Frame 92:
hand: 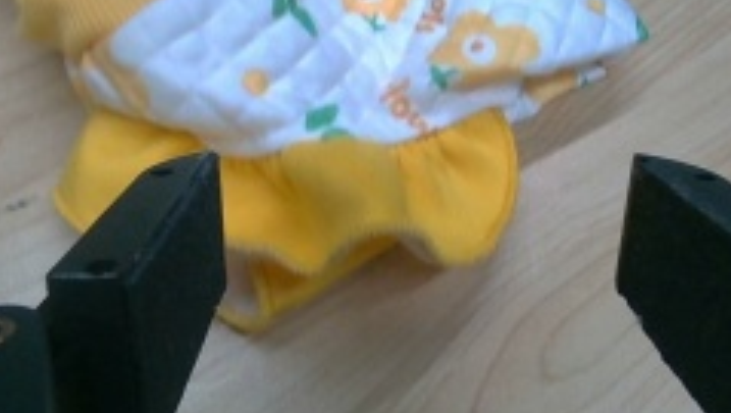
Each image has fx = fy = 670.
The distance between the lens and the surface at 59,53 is 18.9 centimeters.
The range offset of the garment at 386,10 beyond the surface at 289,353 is 3.6 centimeters.
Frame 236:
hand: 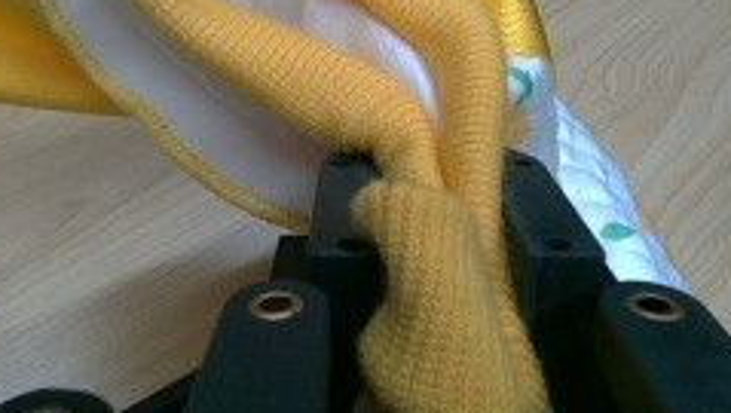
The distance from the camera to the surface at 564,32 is 35.6 centimeters.
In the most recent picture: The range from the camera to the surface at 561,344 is 8.1 centimeters.
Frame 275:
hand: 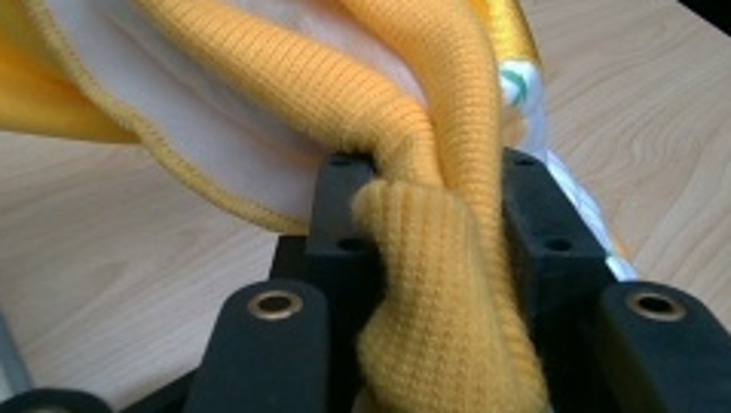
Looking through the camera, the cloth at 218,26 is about 10.2 centimeters away.
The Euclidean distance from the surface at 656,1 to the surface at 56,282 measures 46.5 centimeters.
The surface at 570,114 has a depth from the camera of 40.5 centimeters.
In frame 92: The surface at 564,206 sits 18.1 centimeters from the camera.
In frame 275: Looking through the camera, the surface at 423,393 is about 7.2 centimeters away.
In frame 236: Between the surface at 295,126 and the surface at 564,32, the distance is 28.7 centimeters.
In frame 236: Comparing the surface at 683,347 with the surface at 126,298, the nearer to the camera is the surface at 683,347.
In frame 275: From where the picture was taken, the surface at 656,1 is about 50.8 centimeters away.
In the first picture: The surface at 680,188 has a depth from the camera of 8.3 centimeters.
